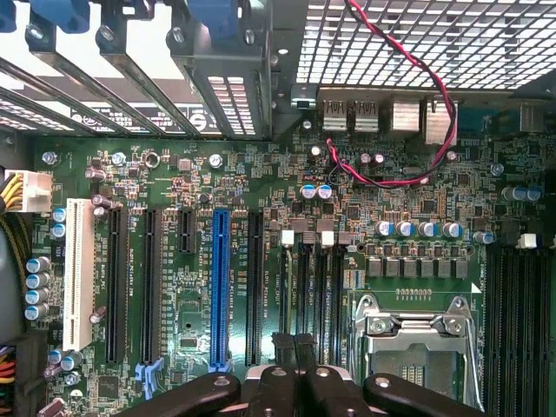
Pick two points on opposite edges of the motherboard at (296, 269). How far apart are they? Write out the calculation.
Real size: about 26.5 cm
Edge pixels: (50, 277), (487, 264)
Size in pixels = sqrt((487 - 50)^2 + (277 - 264)^2) = 437 px
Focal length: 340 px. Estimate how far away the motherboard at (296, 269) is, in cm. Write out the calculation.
Distance from the camera = focal length * real size / size in pixels = 340 * 26.5 / 437 = 20.6 cm
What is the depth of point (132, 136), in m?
0.205
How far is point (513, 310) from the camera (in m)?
0.205
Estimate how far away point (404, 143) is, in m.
0.207
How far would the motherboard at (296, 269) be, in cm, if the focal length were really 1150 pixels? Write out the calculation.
Distance from the camera = focal length * real size / size in pixels = 1150 * 26.5 / 437 = 69.7 cm
